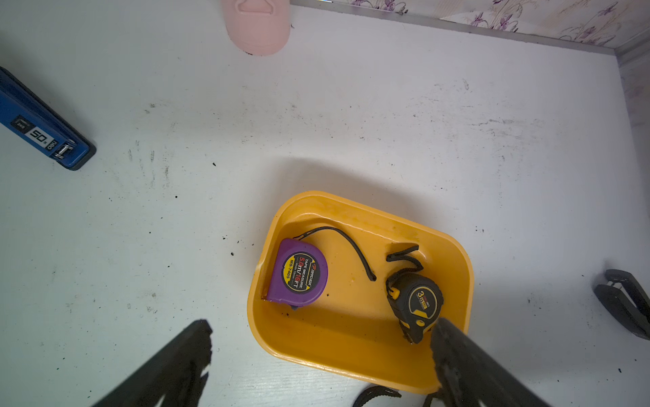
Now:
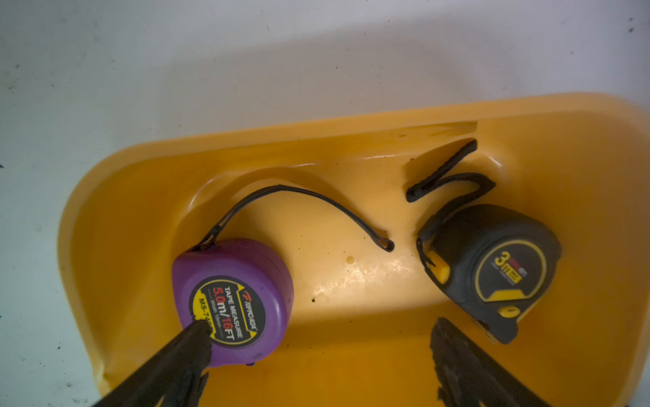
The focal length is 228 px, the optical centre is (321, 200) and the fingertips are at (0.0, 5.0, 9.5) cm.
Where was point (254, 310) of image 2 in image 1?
[314, 275]
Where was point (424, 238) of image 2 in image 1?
[390, 280]
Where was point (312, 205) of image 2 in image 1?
[344, 244]
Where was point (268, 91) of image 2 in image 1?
[344, 190]
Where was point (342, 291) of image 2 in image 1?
[343, 295]
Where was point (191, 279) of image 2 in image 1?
[291, 249]
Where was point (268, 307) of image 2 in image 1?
[321, 276]
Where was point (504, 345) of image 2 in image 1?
[415, 344]
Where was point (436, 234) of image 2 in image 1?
[395, 280]
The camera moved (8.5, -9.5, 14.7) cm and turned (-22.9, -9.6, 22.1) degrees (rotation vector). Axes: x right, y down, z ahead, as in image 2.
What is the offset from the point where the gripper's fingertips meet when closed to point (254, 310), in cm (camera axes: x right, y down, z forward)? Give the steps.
Match in image 1: (314, 275)
Lens distortion: small
With the camera's turn undone = (314, 275) rotated by (22.9, 9.6, -22.1) degrees = (362, 174)
Disparity in y = 174 - 310 = -136 px
Pixels from centre = 174 - 200 = -26 px
Depth = (focal length * move down - pixels from centre * move ahead) / disparity = (228 * (-9.5) - (-26) * 14.7) / (-136) = (-2166 - (-382.2)) / (-136) = -1783.8 / (-136) = 13.1 cm
Right of the camera: about -3.8 cm
Down from the camera: about 5.9 cm
Offset = (right, down, depth) - fingertips = (-3.8, 5.9, 13.1) - (0.0, 5.0, 9.5) = (-3.8, 0.9, 3.6) cm
Would the fingertips close on that exact spot? no
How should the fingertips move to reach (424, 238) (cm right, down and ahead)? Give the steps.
Match in image 1: (390, 280)
Lens distortion: small, but non-square pixels can throw off triangulation
Depth by eye: about 14.9 cm
Right of the camera: about 6.8 cm
Down from the camera: about 2.3 cm
Offset = (right, down, depth) - fingertips = (6.8, 2.3, 14.9) - (0.0, 5.0, 9.5) = (6.8, -2.7, 5.4) cm
Would the fingertips close on that exact spot? no
